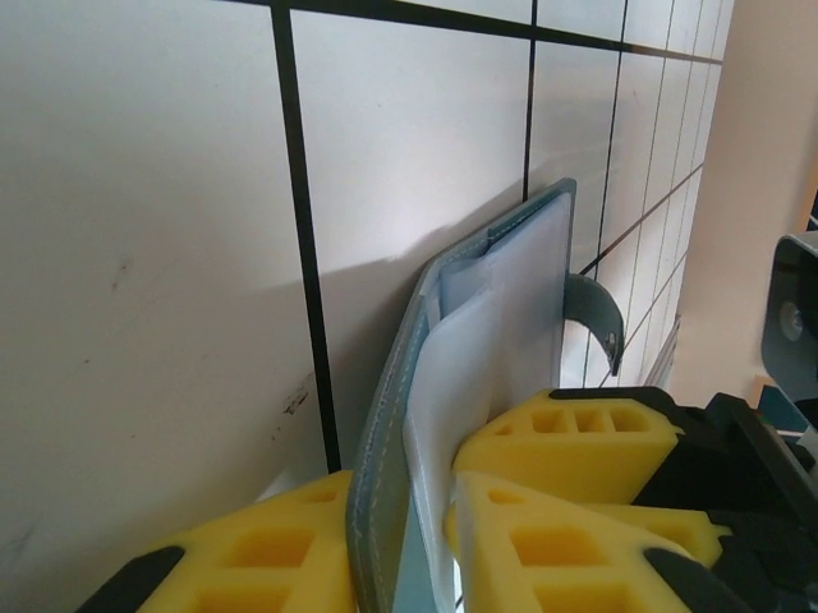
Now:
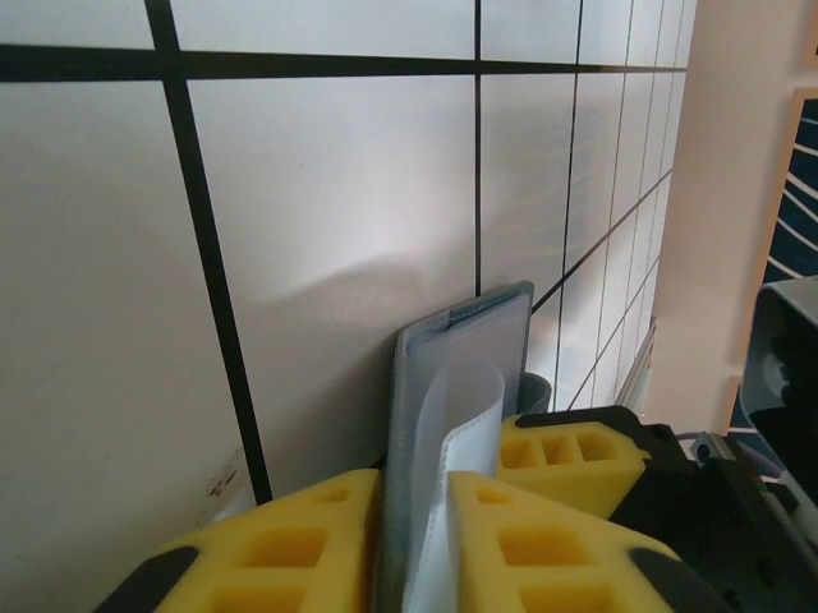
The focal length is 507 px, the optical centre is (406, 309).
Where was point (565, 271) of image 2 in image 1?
[599, 253]
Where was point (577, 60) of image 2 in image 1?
[622, 38]
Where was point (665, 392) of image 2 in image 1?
[686, 391]
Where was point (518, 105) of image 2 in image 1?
[567, 76]
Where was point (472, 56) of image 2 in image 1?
[529, 21]
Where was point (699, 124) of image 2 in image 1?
[733, 119]
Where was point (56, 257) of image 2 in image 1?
[177, 160]
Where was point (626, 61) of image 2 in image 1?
[667, 46]
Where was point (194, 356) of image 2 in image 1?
[280, 276]
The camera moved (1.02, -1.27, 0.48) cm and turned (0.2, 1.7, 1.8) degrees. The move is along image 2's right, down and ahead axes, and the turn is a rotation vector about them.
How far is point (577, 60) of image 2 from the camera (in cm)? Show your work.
Match in image 1: (622, 38)
Lens distortion: small
With the camera's turn undone = (622, 38) rotated by (-0.2, -1.7, -1.8) degrees = (596, 37)
Shift in y = 37 - 60 = -23 px
Pixels from centre = 37 - 309 = -272 px
Depth = (focal length · move down - pixels from centre · move ahead) / shift = (507 · (-1.27) - (-272) · 0.48) / (-23) = (-643.89 - (-130.56)) / (-23) = -513.33 / (-23) = 22.3 cm
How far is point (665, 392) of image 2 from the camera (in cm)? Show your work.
Match in image 1: (686, 391)
Lens distortion: small
With the camera's turn undone = (686, 391) rotated by (-0.2, -1.7, -1.8) degrees = (669, 383)
Shift in y = 383 - 392 = -9 px, too small to triangulate
Depth by eye ≈ 71.8 cm
